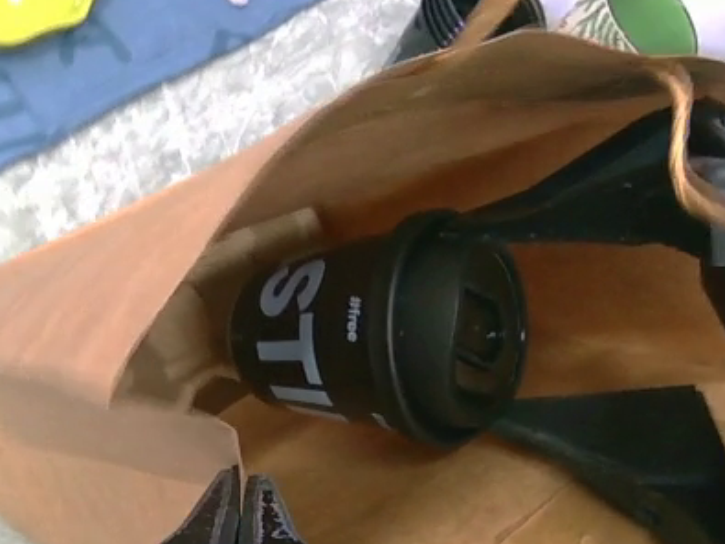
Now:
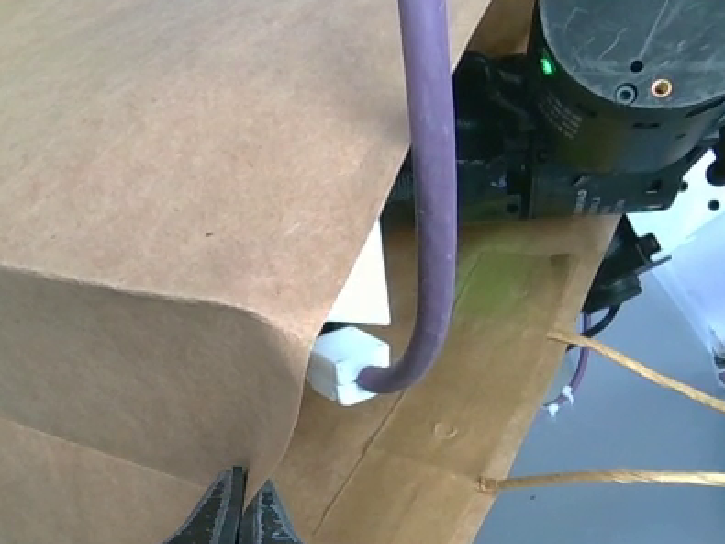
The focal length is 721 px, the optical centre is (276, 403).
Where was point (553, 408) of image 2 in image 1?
hidden
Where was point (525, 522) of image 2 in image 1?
out of view
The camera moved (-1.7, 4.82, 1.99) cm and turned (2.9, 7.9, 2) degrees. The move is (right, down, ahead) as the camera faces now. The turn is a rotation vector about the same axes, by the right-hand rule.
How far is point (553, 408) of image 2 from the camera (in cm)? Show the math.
In image 1: hidden, so can't triangulate
Estimated depth ≈ 61.1 cm
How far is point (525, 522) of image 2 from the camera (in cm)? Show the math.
In image 1: out of view, so can't triangulate
Estimated depth ≈ 55.4 cm
